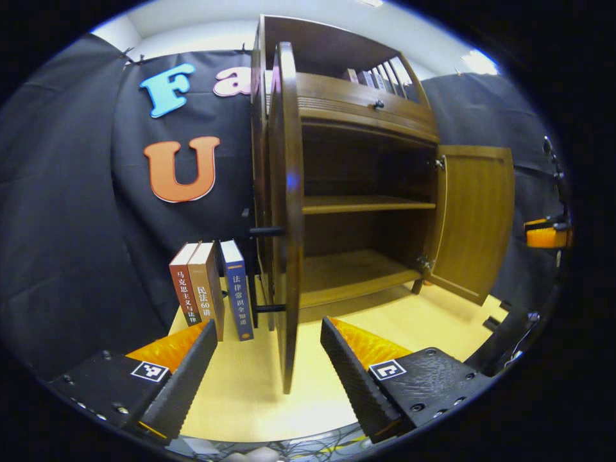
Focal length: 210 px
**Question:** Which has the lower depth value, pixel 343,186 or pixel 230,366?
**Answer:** Pixel 230,366

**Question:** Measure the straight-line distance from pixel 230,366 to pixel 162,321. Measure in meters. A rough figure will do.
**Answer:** 0.69 meters

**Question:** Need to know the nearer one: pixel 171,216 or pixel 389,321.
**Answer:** Pixel 389,321

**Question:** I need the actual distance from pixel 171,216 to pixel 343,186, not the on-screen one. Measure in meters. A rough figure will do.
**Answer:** 0.69 meters

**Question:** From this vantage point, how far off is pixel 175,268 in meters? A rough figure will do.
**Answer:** 0.33 meters

